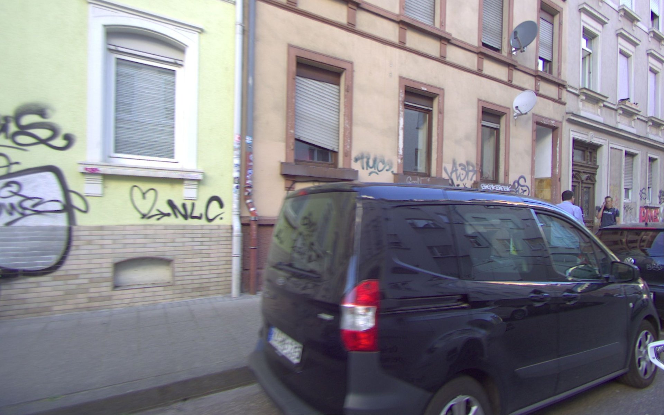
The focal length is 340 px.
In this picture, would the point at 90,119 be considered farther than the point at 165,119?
No

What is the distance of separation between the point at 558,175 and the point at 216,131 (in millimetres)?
10103

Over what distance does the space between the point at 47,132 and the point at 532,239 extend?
213 inches

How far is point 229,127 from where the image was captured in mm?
5348

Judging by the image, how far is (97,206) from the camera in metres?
4.49

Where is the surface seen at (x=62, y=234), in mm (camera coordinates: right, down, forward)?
(-3390, 300, 4246)

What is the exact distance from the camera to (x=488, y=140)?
9391mm

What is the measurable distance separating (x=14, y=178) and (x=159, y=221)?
5.34 ft

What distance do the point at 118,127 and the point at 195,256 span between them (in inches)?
81.9

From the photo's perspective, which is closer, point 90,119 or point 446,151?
point 90,119

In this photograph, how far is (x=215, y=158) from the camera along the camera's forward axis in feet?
17.3

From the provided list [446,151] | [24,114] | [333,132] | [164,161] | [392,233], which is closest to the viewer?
[392,233]

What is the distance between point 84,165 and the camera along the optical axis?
14.2 ft

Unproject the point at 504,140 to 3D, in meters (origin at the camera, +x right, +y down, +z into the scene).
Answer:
(4.51, -1.77, 9.03)

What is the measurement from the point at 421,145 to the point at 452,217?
21.0 ft

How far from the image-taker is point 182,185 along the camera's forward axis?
4980mm

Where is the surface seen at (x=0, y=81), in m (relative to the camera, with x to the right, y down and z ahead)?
(-3.90, -1.45, 3.98)

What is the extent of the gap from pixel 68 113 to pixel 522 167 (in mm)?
10026

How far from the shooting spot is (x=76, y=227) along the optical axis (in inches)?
170

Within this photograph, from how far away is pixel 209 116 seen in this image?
5.18m

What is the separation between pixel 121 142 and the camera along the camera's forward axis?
4883 millimetres

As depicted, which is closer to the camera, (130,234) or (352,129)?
(130,234)

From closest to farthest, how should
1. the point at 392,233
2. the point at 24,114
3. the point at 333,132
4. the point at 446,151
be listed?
the point at 392,233
the point at 24,114
the point at 333,132
the point at 446,151
